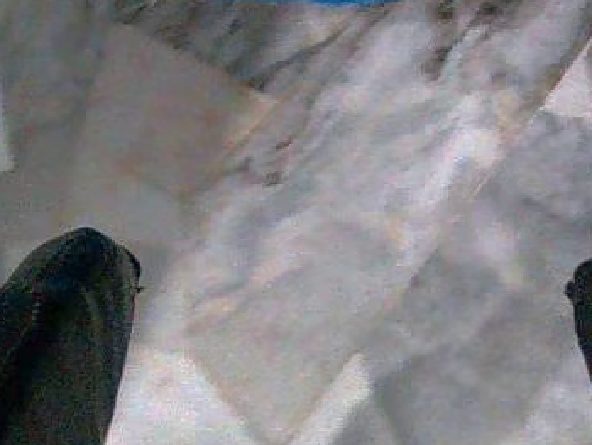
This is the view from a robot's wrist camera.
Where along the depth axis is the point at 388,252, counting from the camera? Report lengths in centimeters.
78.9 cm
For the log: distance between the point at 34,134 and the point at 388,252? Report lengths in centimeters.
51.1 cm
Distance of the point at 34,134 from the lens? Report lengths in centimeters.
94.5 cm
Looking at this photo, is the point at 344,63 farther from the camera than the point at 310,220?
yes
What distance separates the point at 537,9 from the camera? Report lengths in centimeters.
95.9 cm
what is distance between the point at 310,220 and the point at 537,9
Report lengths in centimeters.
45.2 cm
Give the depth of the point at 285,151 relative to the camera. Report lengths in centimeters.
88.3 cm
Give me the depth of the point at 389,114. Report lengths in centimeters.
89.4 cm
